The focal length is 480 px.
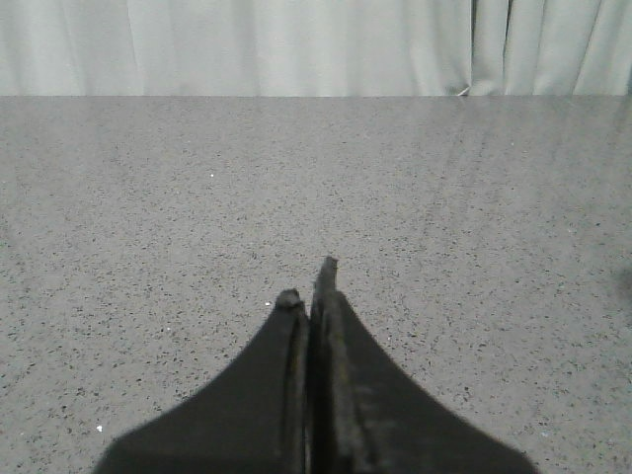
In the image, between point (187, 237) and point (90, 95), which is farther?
point (90, 95)

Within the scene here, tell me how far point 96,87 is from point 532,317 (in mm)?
703

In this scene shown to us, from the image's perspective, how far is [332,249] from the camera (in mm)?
428

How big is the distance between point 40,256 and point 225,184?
19.0 cm

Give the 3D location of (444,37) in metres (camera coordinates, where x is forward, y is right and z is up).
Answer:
(0.758, 0.199, 0.277)

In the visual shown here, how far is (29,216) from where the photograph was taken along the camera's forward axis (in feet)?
1.534

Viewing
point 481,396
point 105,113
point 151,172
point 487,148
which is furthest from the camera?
point 105,113

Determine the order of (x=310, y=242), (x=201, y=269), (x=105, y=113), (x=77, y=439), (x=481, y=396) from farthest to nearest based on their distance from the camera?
(x=105, y=113)
(x=310, y=242)
(x=201, y=269)
(x=481, y=396)
(x=77, y=439)

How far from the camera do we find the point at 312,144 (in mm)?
623

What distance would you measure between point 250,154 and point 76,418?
0.372 metres

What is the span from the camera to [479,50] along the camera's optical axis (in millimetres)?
763

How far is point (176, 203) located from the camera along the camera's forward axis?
0.491 m

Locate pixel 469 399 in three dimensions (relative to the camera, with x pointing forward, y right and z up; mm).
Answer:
(297, 93, -112)

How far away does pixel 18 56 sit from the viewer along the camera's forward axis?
0.739 meters

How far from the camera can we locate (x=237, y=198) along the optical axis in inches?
19.77

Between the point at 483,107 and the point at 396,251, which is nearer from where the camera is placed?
the point at 396,251

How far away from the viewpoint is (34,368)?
313 mm

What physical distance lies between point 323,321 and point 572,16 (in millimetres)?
819

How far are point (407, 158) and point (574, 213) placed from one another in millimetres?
193

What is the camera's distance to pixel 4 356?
1.053 feet

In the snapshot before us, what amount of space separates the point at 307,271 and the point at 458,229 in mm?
157

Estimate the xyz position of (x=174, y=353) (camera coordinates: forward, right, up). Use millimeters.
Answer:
(325, -95, -92)

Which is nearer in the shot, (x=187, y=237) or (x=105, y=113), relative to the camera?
(x=187, y=237)
